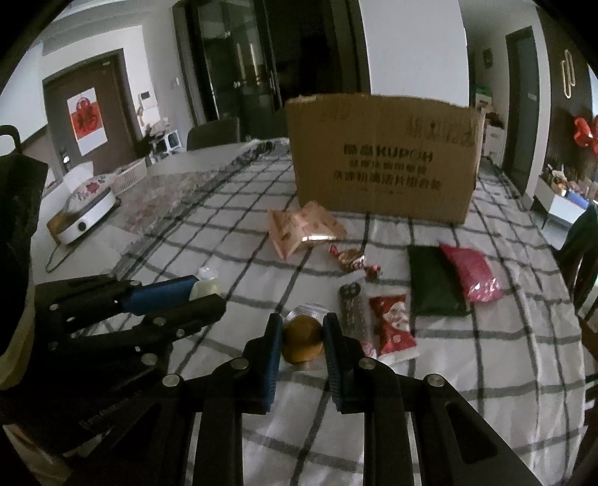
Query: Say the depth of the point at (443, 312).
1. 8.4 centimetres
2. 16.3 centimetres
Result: 2. 16.3 centimetres
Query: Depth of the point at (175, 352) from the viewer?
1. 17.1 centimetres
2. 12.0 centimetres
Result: 1. 17.1 centimetres
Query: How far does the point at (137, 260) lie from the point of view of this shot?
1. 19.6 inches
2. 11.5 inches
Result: 2. 11.5 inches
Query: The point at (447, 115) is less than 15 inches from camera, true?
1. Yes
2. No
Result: 1. Yes
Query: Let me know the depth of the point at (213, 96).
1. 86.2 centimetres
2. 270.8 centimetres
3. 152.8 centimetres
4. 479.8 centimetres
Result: 3. 152.8 centimetres
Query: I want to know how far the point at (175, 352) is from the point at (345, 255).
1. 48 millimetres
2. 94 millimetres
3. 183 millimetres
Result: 3. 183 millimetres
